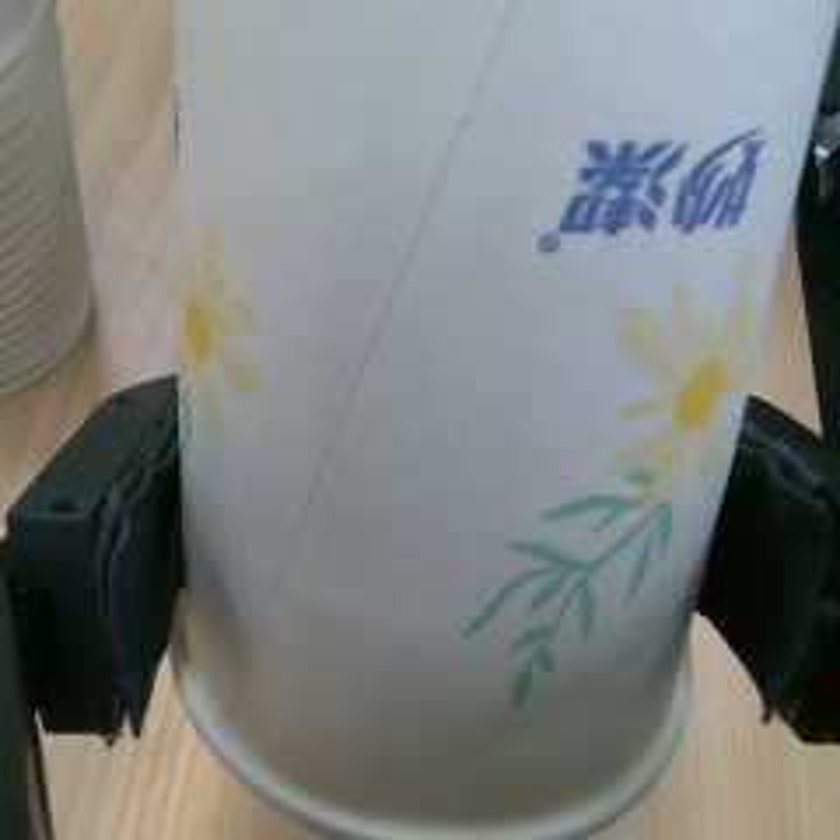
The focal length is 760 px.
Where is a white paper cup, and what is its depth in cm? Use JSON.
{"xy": [491, 173], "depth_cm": 5.4}
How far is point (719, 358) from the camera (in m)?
0.064
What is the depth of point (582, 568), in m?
0.068
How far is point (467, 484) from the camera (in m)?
0.063
